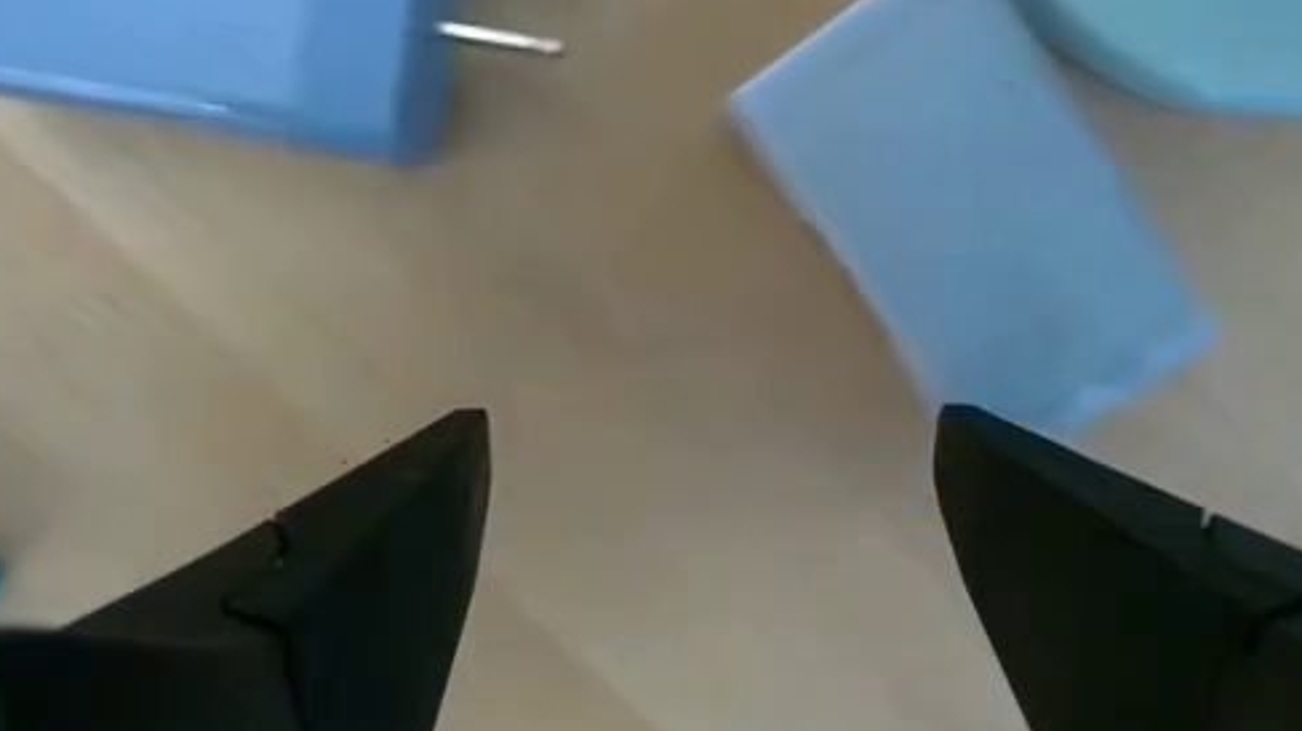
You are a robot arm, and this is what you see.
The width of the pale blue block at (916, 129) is 34 millimeters.
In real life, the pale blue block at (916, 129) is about 61 millimeters long.
